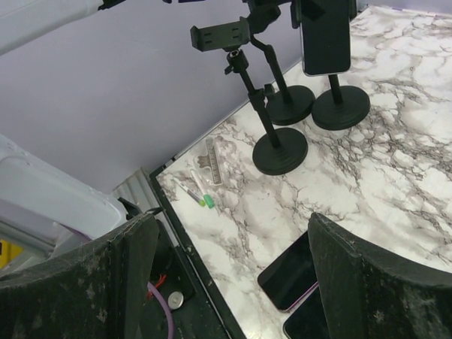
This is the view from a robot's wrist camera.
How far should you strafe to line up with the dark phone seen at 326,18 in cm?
Seen from the wrist camera, the dark phone seen at 326,18 is offset from the fingertips by 12.6 cm right.

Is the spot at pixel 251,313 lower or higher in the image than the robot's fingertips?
The spot at pixel 251,313 is lower in the image.

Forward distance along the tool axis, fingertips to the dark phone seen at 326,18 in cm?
The forward distance from the fingertips along the approach axis to the dark phone seen at 326,18 is 36.0 cm.

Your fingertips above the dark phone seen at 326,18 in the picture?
No.

